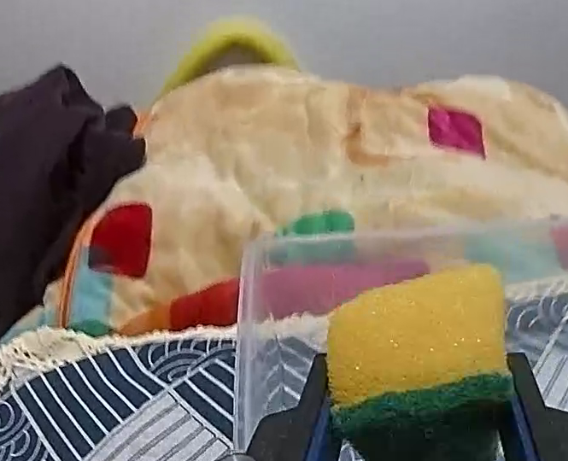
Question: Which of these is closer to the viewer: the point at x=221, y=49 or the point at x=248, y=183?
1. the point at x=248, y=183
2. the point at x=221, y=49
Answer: 1

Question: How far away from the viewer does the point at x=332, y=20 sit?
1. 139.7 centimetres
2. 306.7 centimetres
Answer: 1

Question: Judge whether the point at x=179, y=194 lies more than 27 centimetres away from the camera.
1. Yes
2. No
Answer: 1

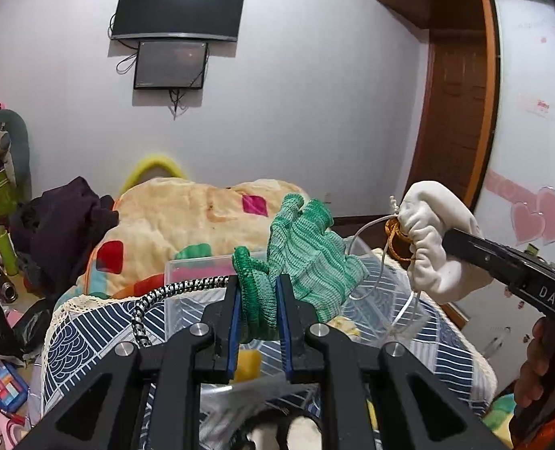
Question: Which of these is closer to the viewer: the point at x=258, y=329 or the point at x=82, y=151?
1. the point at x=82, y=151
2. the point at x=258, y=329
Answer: 2

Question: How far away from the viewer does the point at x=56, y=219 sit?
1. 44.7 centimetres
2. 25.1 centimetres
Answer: 1

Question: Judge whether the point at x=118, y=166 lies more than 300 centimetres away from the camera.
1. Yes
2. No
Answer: 2

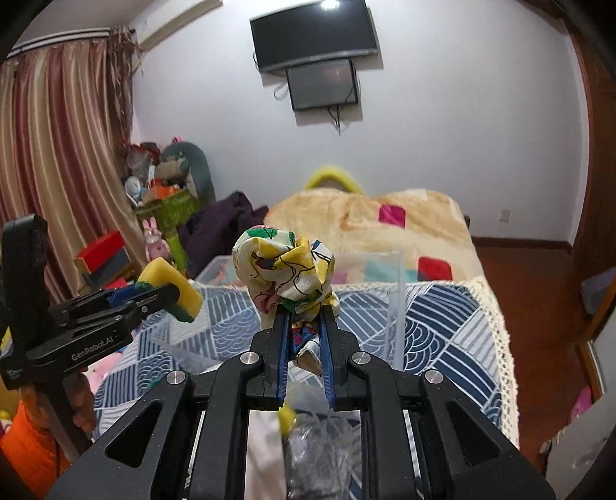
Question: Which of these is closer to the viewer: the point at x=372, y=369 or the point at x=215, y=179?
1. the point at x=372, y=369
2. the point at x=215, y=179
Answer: 1

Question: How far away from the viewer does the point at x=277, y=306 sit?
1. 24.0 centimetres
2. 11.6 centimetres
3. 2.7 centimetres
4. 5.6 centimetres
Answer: 2

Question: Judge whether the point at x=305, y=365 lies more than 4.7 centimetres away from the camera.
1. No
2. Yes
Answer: 2

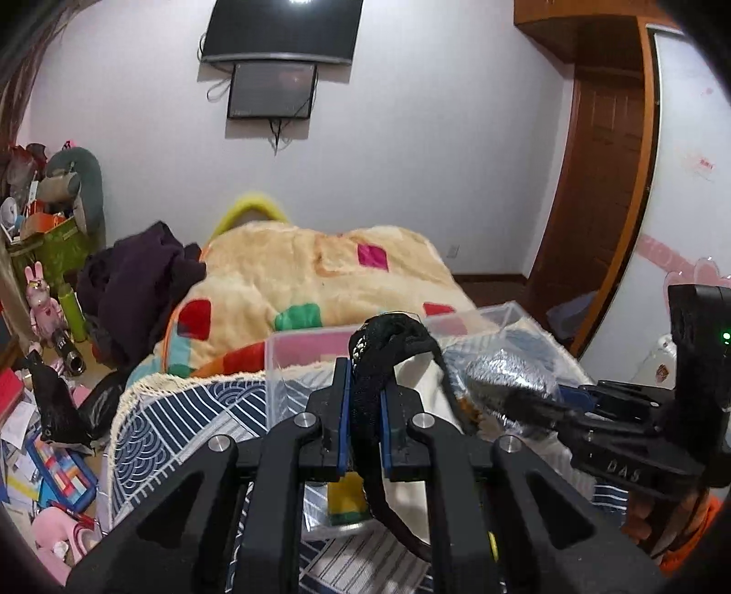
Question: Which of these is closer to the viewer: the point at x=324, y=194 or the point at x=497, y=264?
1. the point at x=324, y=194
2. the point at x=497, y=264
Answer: 1

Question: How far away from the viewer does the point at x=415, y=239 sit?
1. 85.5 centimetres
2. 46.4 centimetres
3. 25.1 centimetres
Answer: 1

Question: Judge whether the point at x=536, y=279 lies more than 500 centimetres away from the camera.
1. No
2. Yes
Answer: 1

